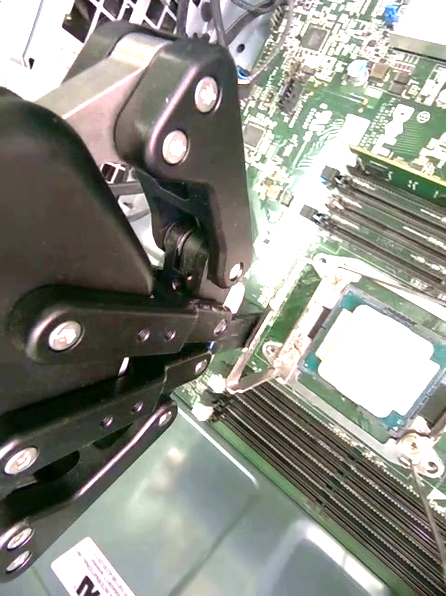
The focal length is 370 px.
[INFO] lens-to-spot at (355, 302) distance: 7.3 inches
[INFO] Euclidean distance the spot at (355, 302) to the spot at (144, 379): 4.9 inches
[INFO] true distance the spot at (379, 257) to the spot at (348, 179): 1.6 inches
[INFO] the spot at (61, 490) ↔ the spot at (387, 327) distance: 5.9 inches
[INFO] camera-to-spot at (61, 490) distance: 3.6 inches
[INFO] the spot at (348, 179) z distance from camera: 7.1 inches
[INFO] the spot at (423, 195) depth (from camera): 6.6 inches
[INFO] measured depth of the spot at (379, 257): 7.2 inches
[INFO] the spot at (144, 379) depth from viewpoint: 3.8 inches
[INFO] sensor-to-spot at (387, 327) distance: 6.9 inches
